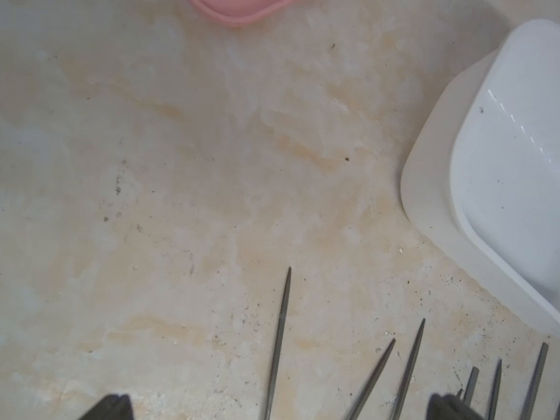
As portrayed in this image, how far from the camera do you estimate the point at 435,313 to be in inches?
10.76

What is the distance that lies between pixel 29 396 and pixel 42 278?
0.063m

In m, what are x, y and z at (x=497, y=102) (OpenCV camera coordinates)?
(0.188, -0.086, 0.286)

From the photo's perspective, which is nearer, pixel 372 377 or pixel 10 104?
pixel 10 104

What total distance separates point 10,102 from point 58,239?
0.076 metres

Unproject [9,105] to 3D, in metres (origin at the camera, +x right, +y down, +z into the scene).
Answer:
(-0.152, -0.054, 0.173)

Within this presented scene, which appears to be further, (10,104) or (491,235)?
(491,235)

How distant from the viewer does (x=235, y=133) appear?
217 mm

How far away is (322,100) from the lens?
0.788 ft

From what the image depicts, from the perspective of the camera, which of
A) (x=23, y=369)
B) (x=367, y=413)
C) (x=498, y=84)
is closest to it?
(x=23, y=369)

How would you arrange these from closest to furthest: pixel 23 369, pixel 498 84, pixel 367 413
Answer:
1. pixel 23 369
2. pixel 367 413
3. pixel 498 84

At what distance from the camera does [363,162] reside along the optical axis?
251 mm

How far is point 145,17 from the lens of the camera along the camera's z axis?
19.8 centimetres

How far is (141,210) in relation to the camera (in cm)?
19.6

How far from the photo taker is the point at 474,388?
28.6 cm

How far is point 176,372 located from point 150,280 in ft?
0.194

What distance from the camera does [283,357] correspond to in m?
0.227

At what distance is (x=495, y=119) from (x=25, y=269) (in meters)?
0.369

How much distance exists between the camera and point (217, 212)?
21.2cm

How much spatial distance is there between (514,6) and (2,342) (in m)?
0.468

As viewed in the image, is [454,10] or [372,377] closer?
[372,377]

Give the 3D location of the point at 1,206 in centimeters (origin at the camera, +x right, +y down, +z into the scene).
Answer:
(-15.6, -0.2, 17.1)

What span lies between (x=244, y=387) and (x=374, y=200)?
16.1 cm
